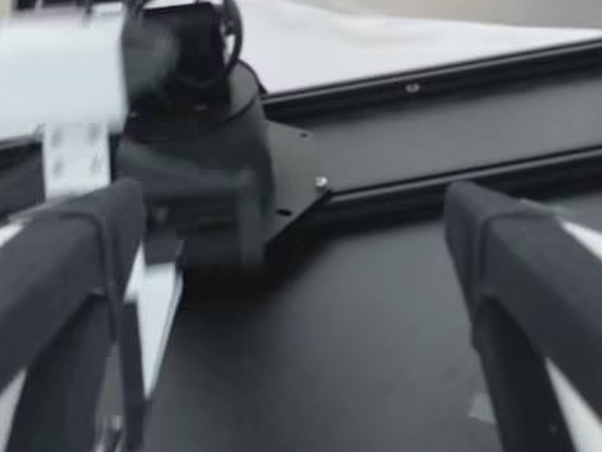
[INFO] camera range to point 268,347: 571 mm
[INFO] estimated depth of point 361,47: 904 mm
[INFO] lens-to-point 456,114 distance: 781 mm
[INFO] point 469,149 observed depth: 733 mm
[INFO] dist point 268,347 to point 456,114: 307 mm
